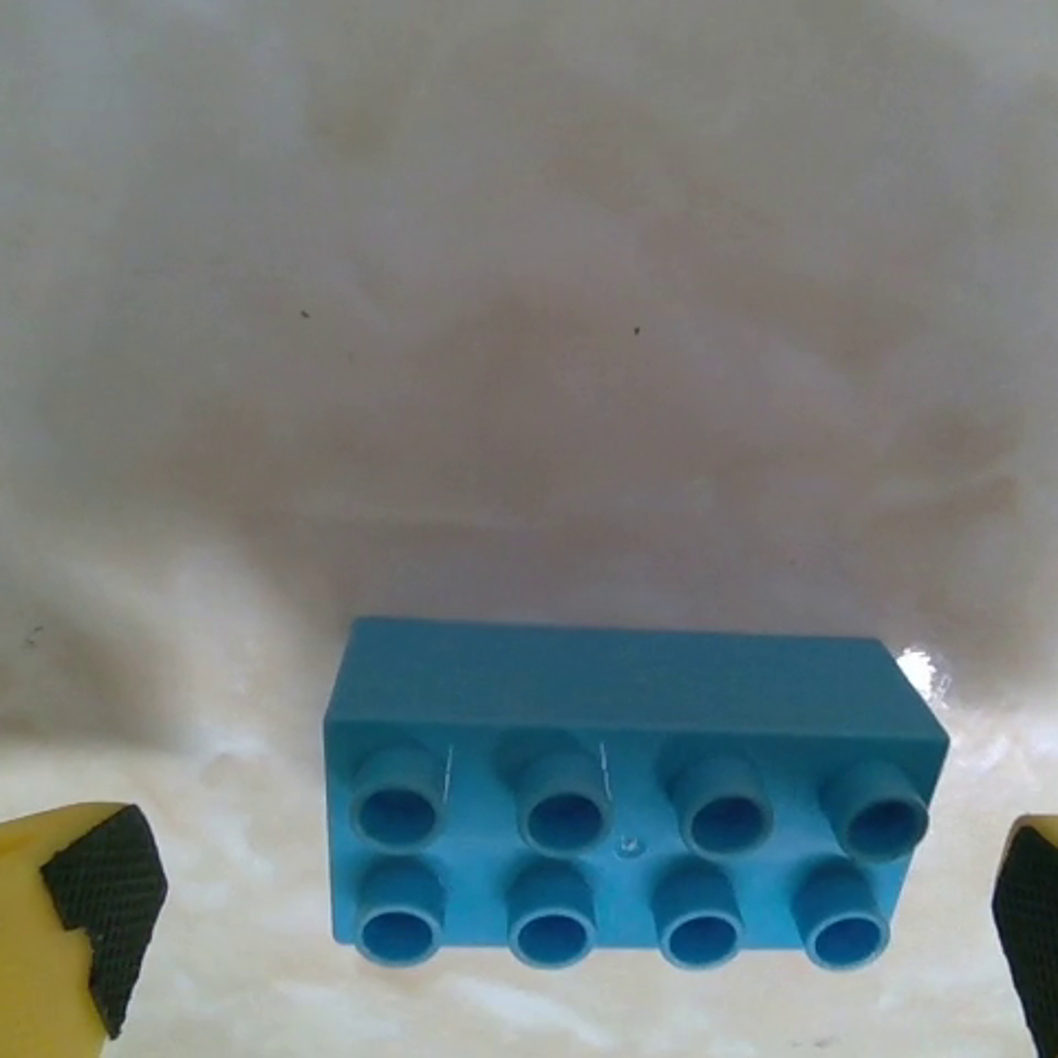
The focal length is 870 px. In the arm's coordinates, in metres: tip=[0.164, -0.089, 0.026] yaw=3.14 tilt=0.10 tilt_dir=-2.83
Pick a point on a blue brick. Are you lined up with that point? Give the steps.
Blue brick: pixel (549, 794)
Where the gripper would land: (574, 852)
Offset right in the picture ≈ -0.003 m
Offset up in the picture ≈ 0.013 m
Picture right, in the arm's axes = (cos(yaw), sin(yaw)) = (cos(3.14), sin(3.14)) = (-1.000, 0.002)
Picture up, in the arm's axes = (-sin(yaw), cos(yaw)) = (-0.002, -1.000)
Move = offset right · picture right + offset up · picture up = -0.003 · (-1.000, 0.002) + 0.013 · (-0.002, -1.000) = (0.003, -0.013) m
New position = tip + move = (0.164, -0.089) + (0.003, -0.013) = (0.167, -0.102) m
Length of the move = √(0.003² + (-0.013)²) = 0.013 m
Lined up (within 0.02 m)? 0.013 < 0.02, so yes
